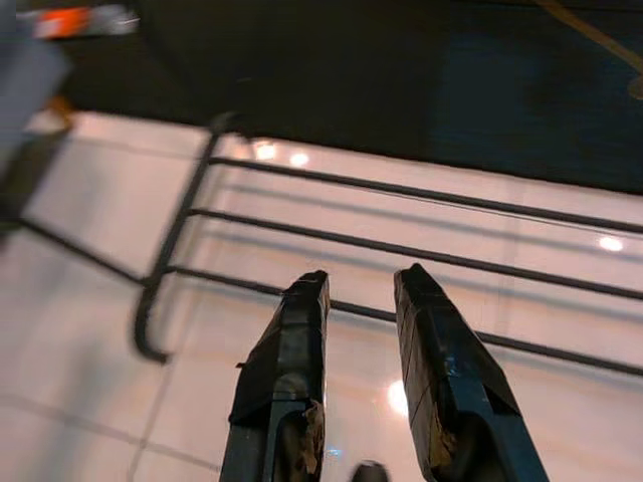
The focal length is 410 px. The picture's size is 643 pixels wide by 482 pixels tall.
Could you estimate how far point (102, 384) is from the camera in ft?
2.429

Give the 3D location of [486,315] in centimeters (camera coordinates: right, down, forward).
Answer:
(27.2, 13.4, 67.6)

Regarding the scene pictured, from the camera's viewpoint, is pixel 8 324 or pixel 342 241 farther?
pixel 8 324

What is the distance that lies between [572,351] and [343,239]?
40.3 centimetres

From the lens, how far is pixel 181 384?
70.9cm

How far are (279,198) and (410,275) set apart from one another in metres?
0.715

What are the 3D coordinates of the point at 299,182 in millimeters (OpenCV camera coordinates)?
(-48, -106, 805)

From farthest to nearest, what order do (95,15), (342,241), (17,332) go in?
(95,15), (17,332), (342,241)

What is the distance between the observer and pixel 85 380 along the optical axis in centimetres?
75.0

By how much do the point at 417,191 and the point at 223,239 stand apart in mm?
377

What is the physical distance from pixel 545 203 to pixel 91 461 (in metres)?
0.925

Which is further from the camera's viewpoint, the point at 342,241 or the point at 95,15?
the point at 95,15

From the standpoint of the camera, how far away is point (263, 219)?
0.785m

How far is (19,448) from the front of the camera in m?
0.737

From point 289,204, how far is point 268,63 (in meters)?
0.341

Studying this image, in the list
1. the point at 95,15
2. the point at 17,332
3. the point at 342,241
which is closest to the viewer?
the point at 342,241

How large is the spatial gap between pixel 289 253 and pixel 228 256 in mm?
119

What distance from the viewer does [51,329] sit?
0.793 meters

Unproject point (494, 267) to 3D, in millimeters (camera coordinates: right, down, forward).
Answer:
(270, 50, 639)

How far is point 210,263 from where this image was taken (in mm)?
772

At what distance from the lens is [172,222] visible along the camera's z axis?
2.215ft

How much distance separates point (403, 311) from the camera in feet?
0.299

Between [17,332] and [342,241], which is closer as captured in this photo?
[342,241]
